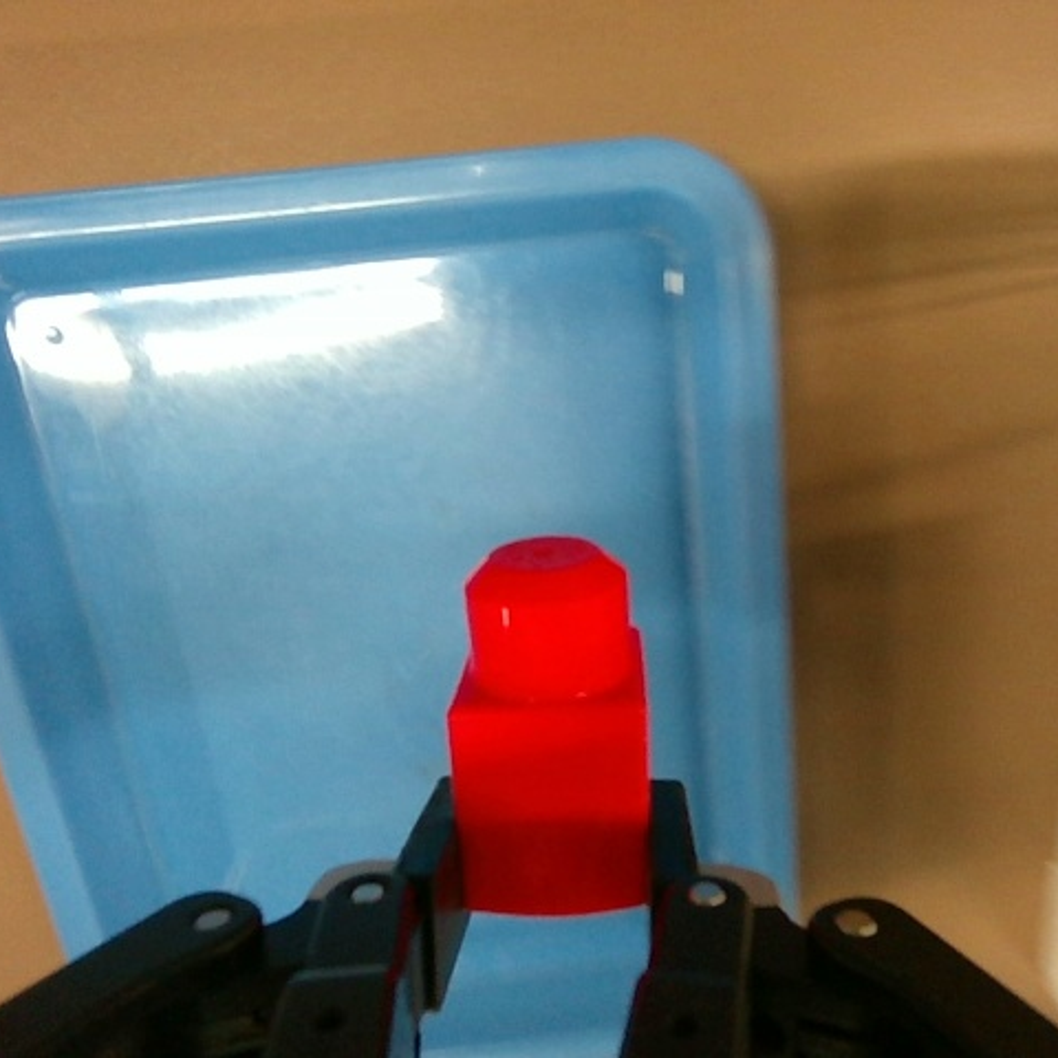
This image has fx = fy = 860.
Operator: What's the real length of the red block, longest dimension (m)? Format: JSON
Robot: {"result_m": 0.061}
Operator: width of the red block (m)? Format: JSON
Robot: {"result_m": 0.031}
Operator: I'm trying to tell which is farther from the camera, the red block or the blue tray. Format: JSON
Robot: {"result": "blue tray"}
